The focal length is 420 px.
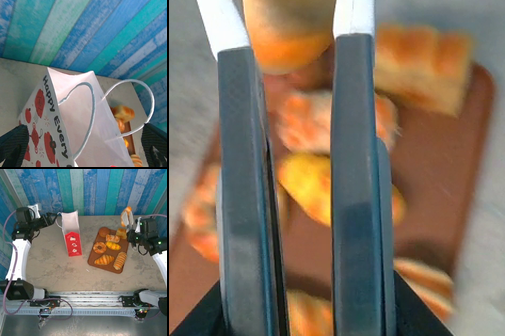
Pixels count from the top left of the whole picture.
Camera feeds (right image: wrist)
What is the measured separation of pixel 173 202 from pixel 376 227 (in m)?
0.42

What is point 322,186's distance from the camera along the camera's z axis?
1.228ft

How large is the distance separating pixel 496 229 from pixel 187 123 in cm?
34.2

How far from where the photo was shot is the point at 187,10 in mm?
525

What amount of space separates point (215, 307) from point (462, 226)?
337 millimetres

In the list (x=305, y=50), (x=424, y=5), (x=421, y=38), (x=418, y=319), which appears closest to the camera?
(x=418, y=319)

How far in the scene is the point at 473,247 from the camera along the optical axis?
14.92 inches

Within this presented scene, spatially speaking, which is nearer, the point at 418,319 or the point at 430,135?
the point at 418,319

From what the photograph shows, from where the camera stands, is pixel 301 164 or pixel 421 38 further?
pixel 301 164

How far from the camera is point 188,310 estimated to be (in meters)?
0.40

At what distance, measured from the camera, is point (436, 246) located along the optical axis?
0.38 meters

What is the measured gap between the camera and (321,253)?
39.6cm

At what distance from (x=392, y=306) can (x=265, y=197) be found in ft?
0.10

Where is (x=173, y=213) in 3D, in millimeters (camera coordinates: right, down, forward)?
(-176, 49, 440)

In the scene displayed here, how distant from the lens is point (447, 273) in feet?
1.22

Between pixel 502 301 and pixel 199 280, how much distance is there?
0.28 meters

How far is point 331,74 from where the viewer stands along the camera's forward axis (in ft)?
1.47

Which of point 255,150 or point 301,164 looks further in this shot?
point 301,164

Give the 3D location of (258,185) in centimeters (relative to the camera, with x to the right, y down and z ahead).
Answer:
(-1.4, 0.3, 7.3)

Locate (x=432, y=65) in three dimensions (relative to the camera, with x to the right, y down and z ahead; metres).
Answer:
(0.081, -0.087, 0.357)

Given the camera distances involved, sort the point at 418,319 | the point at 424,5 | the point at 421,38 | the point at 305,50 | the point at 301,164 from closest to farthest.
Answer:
the point at 418,319
the point at 305,50
the point at 421,38
the point at 301,164
the point at 424,5

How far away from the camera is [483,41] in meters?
0.44

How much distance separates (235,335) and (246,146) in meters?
0.03
